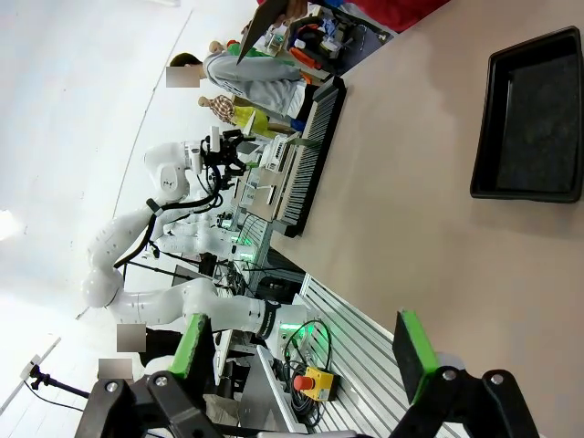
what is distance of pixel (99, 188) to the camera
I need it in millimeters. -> 4406 mm.
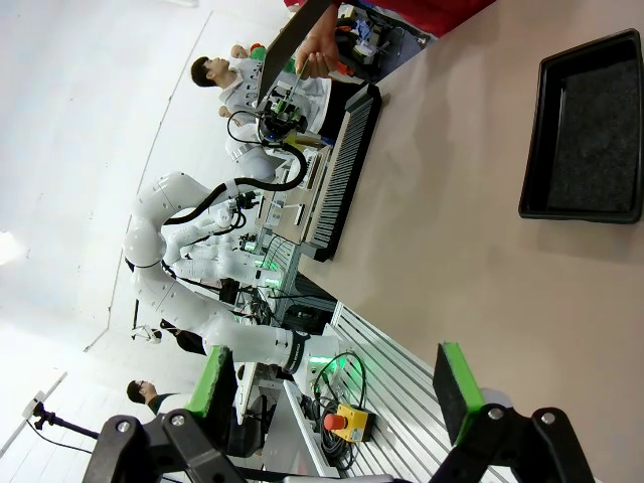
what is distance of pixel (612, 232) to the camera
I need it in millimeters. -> 237 mm.
